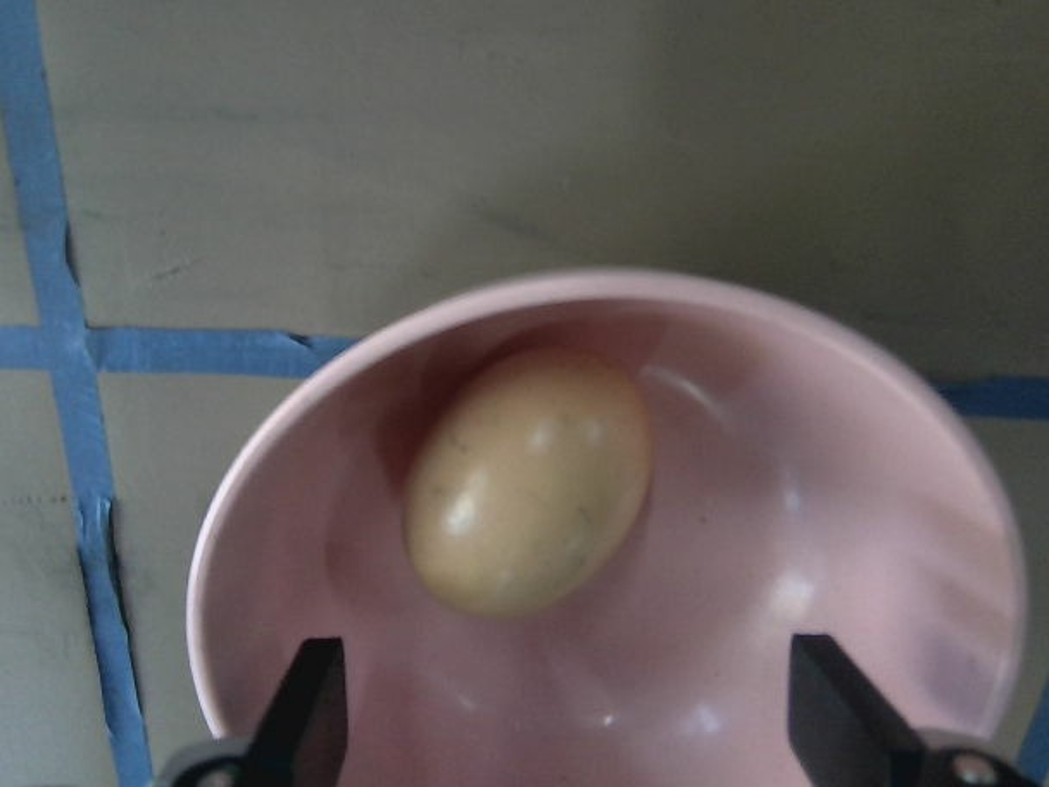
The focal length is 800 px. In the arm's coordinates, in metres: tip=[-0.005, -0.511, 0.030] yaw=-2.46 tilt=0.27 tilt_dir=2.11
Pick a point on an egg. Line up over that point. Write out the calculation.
Egg: pixel (528, 477)
Where the gripper would land: (560, 595)
Error right in the picture ≈ -0.007 m
Error up in the picture ≈ 0.043 m
Picture right, in the arm's axes = (cos(yaw), sin(yaw)) = (cos(-2.46), sin(-2.46)) = (-0.777, -0.630)
Picture up, in the arm's axes = (-sin(yaw), cos(yaw)) = (0.630, -0.777)
Move = error right · picture right + error up · picture up = -0.007 · (-0.777, -0.630) + 0.043 · (0.630, -0.777) = (0.033, -0.029) m
Goal = tip + move = (-0.005, -0.511) + (0.033, -0.029) = (0.028, -0.540) m
Length of the move = √(0.033² + (-0.029)²) = 0.044 m
Lined up before moving (within 0.02 m)? 0.044 ≥ 0.02, so no
